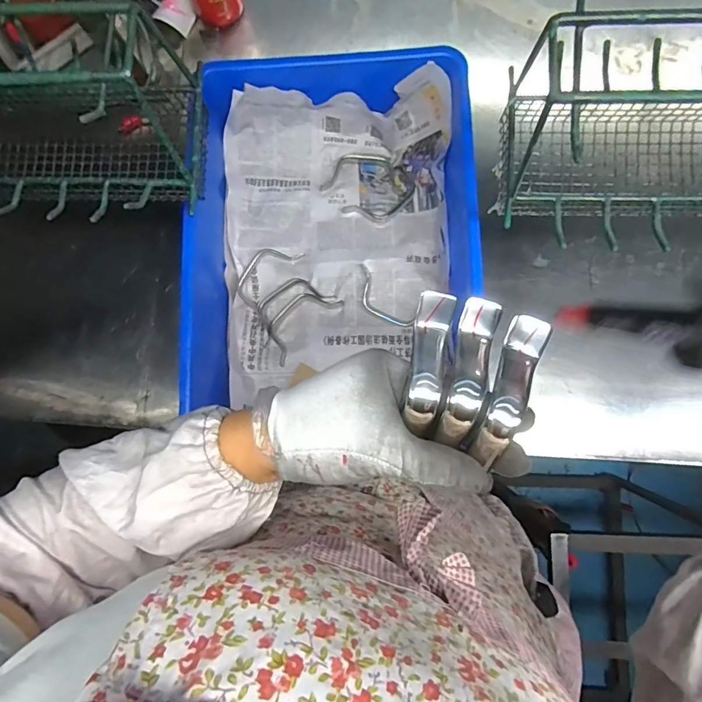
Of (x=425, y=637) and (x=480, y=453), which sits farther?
(x=480, y=453)

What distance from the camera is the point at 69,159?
1.628ft

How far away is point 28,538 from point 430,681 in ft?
0.79

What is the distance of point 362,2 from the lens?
31.65 inches

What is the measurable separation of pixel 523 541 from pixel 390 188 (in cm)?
50.9

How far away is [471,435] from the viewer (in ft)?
0.78

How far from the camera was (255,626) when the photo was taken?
0.566 feet

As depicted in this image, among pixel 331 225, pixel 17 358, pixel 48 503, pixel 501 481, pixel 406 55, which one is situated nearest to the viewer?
pixel 48 503

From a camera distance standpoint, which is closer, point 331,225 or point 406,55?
point 406,55

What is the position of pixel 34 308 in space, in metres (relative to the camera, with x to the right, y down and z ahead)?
(-0.539, -0.072, 0.782)

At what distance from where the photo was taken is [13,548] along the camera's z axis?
26.6cm

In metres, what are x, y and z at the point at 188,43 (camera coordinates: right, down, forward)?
(-0.287, -0.542, 0.811)

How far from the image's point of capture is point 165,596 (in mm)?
185

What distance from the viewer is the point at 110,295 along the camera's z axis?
77.0 centimetres

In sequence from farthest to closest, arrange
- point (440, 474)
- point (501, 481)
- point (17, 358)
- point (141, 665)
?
1. point (501, 481)
2. point (17, 358)
3. point (440, 474)
4. point (141, 665)

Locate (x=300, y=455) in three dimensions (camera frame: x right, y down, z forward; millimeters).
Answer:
(-26, 54, 237)

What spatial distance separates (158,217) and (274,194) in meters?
0.21

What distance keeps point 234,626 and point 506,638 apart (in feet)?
0.44

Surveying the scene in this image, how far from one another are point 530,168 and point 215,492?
1.393ft

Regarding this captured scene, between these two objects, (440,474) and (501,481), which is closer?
(440,474)

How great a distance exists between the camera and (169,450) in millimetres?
251

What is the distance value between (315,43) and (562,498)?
47.06 inches

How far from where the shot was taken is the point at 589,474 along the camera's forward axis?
119.0cm
